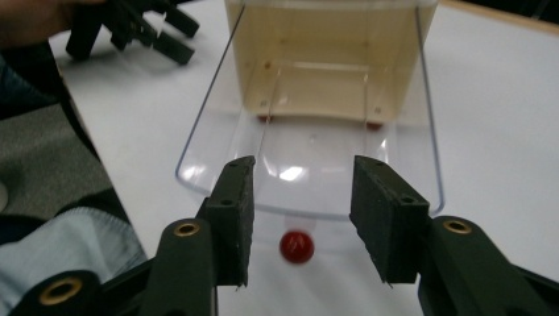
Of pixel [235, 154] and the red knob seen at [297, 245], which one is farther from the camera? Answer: pixel [235, 154]
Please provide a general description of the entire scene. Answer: A transparent plastic drawer-like container with a small round red knob at its front extends from a beige box on a white table. Black gripper jaws frame the foreground, and part of a hand appears beside another black device at the upper left. Grey flooring and light blue fabric are visible beyond the edge of the table.
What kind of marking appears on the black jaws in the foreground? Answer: Round, brass-coloured fittings
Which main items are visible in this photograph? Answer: Clear container, beige box, red knob, black grippers, table
